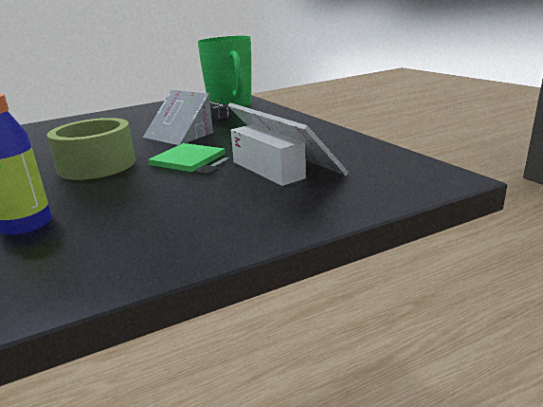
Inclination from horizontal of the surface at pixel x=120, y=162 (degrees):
90
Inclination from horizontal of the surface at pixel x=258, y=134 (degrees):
1
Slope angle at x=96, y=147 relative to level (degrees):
90
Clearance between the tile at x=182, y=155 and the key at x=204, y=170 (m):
0.005
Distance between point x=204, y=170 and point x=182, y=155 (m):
0.058
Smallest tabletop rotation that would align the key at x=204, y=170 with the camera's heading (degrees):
33
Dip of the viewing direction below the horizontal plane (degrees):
25
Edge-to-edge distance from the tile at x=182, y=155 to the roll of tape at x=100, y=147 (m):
0.022
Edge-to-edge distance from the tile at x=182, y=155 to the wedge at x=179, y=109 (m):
0.018
